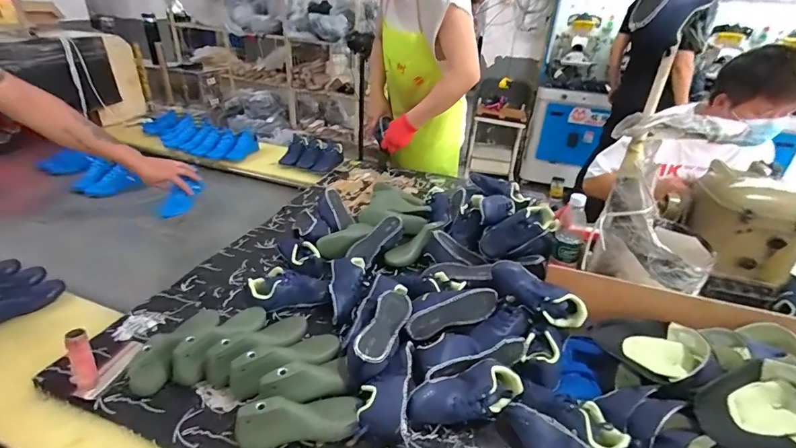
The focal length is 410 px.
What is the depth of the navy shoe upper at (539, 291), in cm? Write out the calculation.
Opposite edges: (491, 268), (585, 322)
Actual size ≈ 21.6 cm
Size in the image = √((585 − 491)² + (322 − 268)²) = 108 px
Depth = focal length × actual size ÷ size in the image = 410 × 21.6 ÷ 108 = 82.0 cm
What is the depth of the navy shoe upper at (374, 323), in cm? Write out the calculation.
Opposite edges: (397, 281), (353, 384)
Actual size ≈ 21.1 cm
Size in the image = √((397 − 353)² + (384 − 281)²) = 112 px
Depth = focal length × actual size ÷ size in the image = 410 × 21.1 ÷ 112 = 77.2 cm
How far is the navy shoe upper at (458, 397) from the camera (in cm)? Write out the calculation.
Opposite edges: (408, 419), (520, 377)
Actual size ≈ 19.6 cm
Size in the image = √((520 − 408)² + (419 − 377)²) = 120 px
Depth = focal length × actual size ÷ size in the image = 410 × 19.6 ÷ 120 = 67.0 cm
